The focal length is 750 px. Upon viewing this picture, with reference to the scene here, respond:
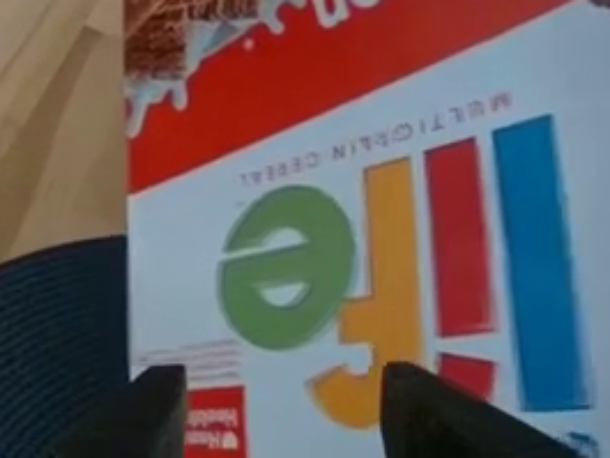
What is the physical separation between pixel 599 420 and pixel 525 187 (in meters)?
0.06

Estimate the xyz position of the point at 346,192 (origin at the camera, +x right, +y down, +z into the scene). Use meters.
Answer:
(0.011, -0.010, 0.214)

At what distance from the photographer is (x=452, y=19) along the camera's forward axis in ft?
0.67

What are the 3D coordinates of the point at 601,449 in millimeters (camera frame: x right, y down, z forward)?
(64, 48, 167)

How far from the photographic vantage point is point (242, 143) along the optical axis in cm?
23.9

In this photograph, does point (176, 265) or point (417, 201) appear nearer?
point (417, 201)

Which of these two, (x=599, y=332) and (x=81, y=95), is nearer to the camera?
(x=599, y=332)

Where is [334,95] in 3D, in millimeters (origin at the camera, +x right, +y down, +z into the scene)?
(8, -39, 222)

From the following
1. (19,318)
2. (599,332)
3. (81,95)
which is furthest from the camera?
(81,95)

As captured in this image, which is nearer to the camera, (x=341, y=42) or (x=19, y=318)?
(x=341, y=42)

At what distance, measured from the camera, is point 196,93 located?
25.3 cm

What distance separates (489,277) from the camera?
7.40 inches

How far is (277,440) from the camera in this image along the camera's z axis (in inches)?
8.27

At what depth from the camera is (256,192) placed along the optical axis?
0.23 meters

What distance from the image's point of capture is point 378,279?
204 mm

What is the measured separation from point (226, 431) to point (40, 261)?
201 millimetres

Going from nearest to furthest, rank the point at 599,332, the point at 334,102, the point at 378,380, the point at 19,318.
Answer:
the point at 599,332 → the point at 378,380 → the point at 334,102 → the point at 19,318

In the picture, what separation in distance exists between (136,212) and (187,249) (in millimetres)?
30

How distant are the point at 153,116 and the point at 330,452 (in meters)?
0.13

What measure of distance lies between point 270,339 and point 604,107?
0.11m

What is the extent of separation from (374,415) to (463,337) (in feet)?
0.10

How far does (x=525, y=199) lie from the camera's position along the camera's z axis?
0.19 m

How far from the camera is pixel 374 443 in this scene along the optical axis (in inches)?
7.68
